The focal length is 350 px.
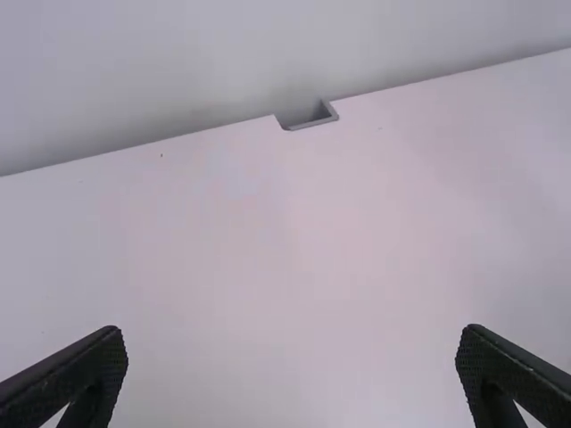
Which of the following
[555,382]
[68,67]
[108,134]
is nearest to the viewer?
[555,382]

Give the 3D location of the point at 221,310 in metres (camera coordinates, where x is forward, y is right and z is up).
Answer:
(0.253, -0.052, -0.068)

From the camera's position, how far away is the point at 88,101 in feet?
1.021

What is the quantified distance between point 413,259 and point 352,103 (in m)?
0.203

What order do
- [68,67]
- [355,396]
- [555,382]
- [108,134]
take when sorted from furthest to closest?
[108,134]
[68,67]
[355,396]
[555,382]

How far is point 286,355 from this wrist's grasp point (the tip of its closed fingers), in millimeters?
157

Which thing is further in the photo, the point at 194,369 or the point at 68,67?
the point at 68,67

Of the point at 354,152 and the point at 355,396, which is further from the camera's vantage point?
the point at 354,152

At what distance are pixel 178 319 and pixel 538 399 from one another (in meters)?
0.225

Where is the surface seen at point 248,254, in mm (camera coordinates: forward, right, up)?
(281, -36, -30)

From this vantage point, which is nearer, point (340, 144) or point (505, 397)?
point (505, 397)

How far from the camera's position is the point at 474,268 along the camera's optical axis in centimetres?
28.8

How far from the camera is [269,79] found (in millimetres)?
370

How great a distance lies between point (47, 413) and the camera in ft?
0.212

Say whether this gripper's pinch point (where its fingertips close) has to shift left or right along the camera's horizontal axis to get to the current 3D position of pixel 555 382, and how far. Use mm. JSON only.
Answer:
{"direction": "right", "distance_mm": 47}

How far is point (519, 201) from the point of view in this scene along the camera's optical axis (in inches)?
13.11

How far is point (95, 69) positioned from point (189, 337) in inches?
9.30

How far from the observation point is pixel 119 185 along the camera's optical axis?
0.311 metres

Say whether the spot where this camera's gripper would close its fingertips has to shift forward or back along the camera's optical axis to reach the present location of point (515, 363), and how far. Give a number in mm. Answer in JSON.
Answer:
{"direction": "back", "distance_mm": 22}

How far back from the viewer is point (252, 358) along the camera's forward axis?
0.237 meters

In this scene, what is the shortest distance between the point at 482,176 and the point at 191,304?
0.984 feet

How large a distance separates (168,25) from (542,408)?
334mm

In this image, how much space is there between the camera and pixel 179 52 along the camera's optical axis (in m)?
0.310

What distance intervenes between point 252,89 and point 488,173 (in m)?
0.260

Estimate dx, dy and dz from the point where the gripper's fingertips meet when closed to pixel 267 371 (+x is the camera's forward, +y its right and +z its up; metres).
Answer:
(0.138, -0.018, -0.069)

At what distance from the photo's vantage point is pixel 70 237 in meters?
0.278

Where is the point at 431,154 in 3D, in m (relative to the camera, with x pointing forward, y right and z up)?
(0.361, 0.144, 0.065)
